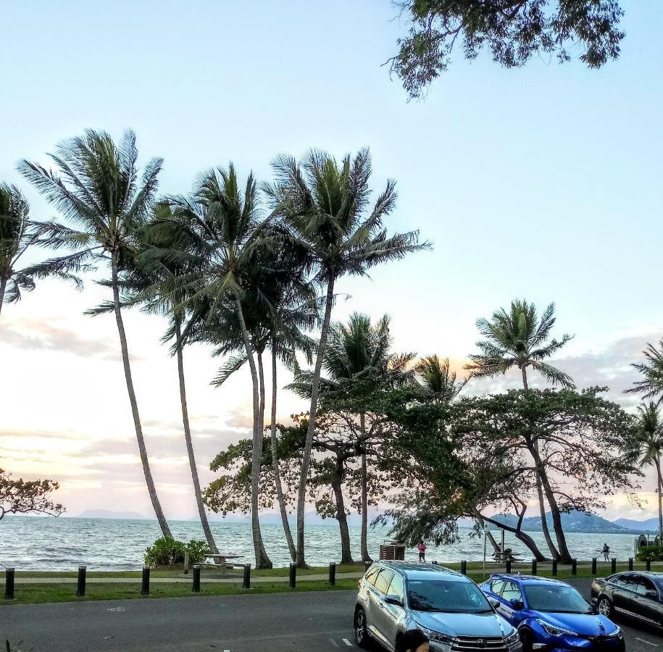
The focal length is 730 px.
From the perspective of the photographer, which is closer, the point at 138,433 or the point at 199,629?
the point at 199,629

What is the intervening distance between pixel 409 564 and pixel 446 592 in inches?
56.3

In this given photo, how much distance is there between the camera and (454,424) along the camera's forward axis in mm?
36156

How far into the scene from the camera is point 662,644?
15547 millimetres

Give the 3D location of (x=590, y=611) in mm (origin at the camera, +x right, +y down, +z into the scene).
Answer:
(4897, 5412, 13852)

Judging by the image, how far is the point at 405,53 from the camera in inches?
526

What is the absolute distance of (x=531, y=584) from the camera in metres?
14.6

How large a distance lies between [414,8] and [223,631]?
12.3m

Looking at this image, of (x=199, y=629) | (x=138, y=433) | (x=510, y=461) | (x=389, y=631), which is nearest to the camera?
(x=389, y=631)

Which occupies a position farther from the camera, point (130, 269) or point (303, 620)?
point (130, 269)

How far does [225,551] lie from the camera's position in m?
76.5

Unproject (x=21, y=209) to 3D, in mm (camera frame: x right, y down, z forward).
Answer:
(-13093, -4910, 30891)

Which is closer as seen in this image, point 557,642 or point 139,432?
point 557,642

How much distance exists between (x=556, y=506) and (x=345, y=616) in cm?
2372

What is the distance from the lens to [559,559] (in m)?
39.1

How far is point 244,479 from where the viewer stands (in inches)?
1448

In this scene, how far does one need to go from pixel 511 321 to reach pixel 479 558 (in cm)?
3246

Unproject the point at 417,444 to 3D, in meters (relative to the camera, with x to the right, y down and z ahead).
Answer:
(3.96, 5.44, 33.62)

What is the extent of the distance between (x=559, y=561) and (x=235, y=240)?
936 inches

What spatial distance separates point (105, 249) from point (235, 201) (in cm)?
589

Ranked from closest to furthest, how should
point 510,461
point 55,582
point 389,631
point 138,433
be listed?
point 389,631 < point 55,582 < point 138,433 < point 510,461

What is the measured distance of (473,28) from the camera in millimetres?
12820

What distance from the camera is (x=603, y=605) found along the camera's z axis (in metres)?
18.4
